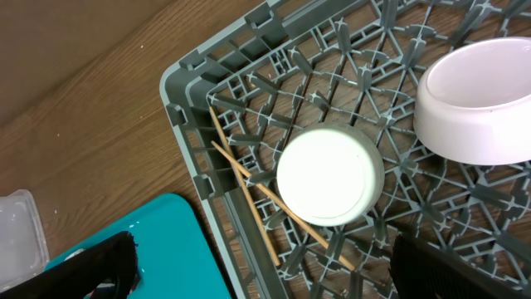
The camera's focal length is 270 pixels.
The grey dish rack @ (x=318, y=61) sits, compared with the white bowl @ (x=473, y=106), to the left in the photo.
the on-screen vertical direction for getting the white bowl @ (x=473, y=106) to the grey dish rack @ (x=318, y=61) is up
